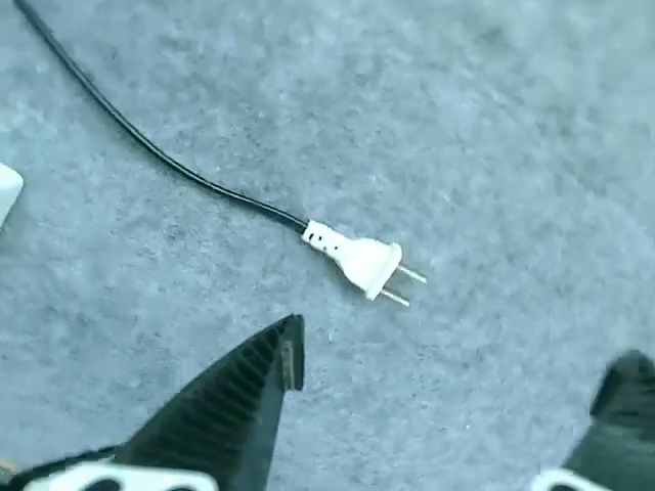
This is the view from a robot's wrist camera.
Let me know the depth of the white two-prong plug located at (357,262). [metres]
0.188 metres.

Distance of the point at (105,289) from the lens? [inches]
7.4 inches.

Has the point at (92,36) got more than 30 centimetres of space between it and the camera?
No.

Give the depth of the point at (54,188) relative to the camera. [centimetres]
17.6 centimetres.

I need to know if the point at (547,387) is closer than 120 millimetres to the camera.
No.

